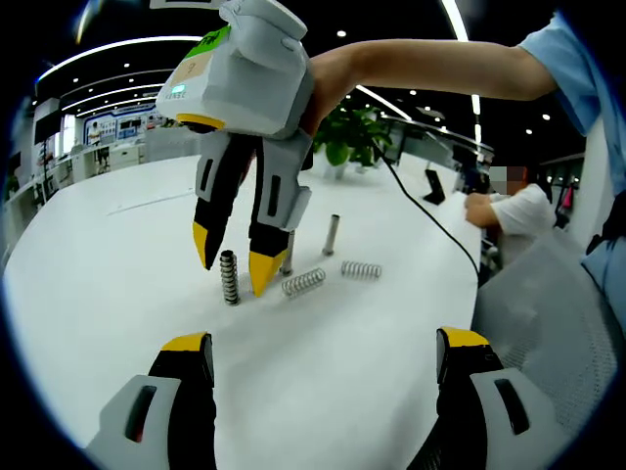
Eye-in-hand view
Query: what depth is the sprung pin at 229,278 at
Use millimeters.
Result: I'd say 176 mm.
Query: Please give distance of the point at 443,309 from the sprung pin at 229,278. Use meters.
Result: 0.258 m or so.
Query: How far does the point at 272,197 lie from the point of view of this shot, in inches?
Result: Roughly 5.3 in from the viewpoint.
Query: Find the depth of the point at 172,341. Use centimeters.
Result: It's roughly 7.5 cm from the lens.
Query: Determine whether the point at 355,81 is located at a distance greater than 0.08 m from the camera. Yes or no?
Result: Yes
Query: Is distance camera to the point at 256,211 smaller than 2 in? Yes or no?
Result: No
